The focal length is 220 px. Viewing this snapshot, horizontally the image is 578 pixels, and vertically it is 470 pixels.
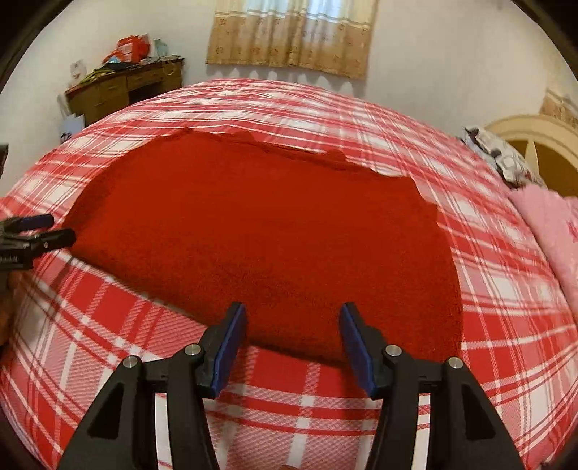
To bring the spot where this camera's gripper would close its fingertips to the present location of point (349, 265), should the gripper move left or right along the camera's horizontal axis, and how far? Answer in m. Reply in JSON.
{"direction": "right", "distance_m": 0.041}

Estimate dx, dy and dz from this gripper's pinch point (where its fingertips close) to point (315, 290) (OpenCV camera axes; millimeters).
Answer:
(14, -10, 11)

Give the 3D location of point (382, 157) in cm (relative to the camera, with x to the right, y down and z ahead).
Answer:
(17.0, -17.1, 36.6)

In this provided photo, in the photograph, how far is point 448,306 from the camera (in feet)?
0.409

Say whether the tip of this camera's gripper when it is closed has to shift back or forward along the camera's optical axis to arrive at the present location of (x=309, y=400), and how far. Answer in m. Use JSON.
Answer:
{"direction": "back", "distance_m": 0.023}

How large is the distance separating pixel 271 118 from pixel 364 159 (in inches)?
9.49

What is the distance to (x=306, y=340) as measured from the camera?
0.123 meters

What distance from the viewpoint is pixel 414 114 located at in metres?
1.655

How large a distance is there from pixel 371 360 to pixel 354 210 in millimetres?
154

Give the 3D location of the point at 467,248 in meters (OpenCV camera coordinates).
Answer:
(0.240, 0.000, 0.231)

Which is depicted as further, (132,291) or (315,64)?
(315,64)

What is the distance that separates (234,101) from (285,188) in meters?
0.525

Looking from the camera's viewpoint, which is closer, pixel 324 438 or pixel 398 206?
pixel 324 438

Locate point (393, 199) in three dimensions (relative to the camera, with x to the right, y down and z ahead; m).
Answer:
(0.114, -0.054, 0.224)

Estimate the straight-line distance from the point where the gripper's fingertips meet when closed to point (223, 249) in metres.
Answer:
0.064

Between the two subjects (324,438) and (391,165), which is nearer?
(324,438)

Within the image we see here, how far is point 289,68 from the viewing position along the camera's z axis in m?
1.619

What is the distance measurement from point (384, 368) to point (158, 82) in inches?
104.03

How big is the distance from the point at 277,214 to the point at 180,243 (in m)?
0.082

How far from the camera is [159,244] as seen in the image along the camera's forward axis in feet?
0.488

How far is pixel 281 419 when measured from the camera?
96 millimetres

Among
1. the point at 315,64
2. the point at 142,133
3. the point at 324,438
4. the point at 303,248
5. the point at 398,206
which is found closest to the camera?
the point at 324,438

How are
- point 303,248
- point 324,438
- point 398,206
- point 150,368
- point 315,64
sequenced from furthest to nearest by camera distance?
point 315,64 > point 398,206 > point 303,248 > point 324,438 > point 150,368

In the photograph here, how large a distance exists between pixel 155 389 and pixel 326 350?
3.77 inches

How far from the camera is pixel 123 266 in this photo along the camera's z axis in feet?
0.439

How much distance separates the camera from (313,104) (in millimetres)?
619

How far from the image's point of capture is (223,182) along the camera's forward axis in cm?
20.8
